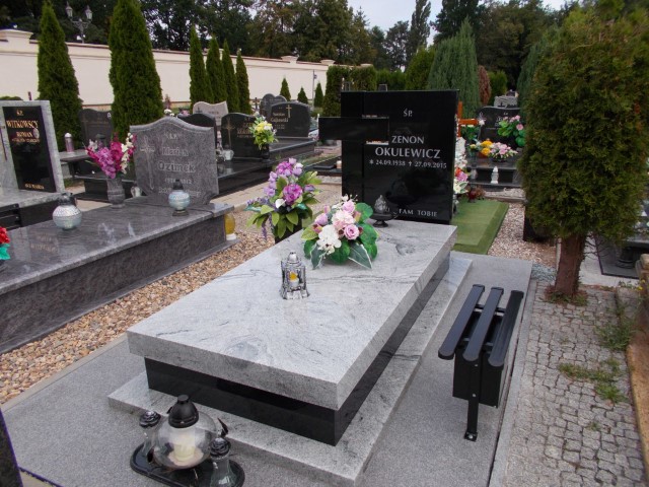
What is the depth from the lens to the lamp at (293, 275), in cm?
243.1
